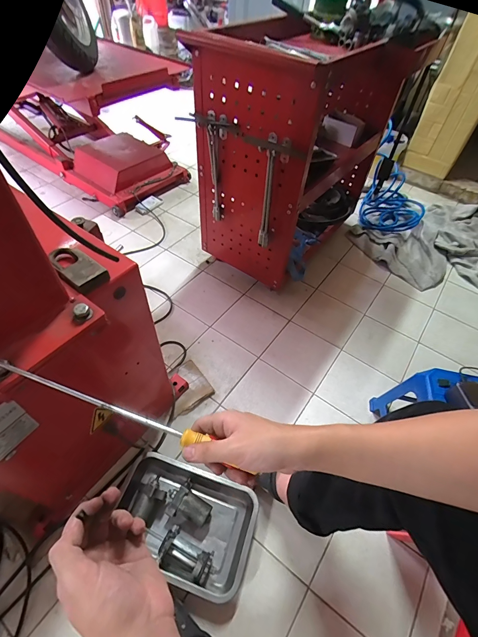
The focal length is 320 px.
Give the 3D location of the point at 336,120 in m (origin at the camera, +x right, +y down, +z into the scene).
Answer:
(0.380, -0.774, 1.239)

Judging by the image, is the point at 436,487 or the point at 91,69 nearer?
the point at 436,487

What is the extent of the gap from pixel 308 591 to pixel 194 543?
262 mm

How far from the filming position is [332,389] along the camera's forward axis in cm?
98.3

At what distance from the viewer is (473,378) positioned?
71.1cm

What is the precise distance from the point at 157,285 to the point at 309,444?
1.036 m

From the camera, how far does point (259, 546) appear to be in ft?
2.353

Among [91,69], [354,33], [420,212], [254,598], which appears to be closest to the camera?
[254,598]

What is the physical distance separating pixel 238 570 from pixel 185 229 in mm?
1256

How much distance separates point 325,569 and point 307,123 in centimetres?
100.2

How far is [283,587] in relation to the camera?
678mm

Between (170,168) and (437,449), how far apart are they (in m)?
1.715

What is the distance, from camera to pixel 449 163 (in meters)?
1.868

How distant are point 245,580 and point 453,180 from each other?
2210 millimetres

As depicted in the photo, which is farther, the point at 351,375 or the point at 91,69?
the point at 91,69

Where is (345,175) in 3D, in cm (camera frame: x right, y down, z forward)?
(48.5, -65.2, 144.3)

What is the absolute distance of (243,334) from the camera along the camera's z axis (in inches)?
43.14

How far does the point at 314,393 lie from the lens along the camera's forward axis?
3.162 ft

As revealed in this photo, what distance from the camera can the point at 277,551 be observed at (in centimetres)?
71.6

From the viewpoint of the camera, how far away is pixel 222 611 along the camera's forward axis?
638 millimetres

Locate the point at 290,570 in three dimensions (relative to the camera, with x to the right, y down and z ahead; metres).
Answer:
(0.113, 0.554, 0.696)

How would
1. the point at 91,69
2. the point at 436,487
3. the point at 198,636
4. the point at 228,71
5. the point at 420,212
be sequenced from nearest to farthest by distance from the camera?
the point at 436,487, the point at 198,636, the point at 228,71, the point at 91,69, the point at 420,212

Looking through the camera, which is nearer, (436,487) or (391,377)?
(436,487)
